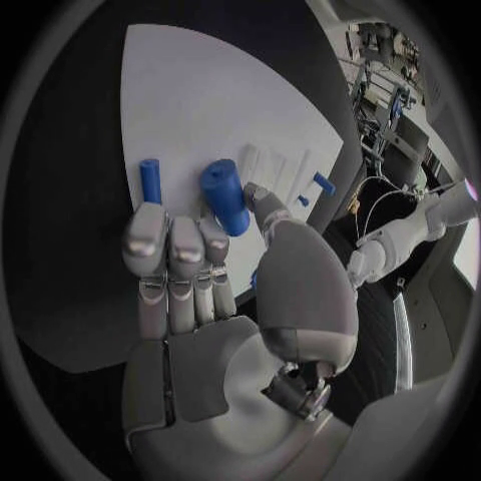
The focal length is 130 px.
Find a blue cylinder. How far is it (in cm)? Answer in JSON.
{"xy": [220, 185], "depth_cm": 10.5}
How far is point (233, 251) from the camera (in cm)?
22.1
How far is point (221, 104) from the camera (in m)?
0.087
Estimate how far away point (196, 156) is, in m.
0.103
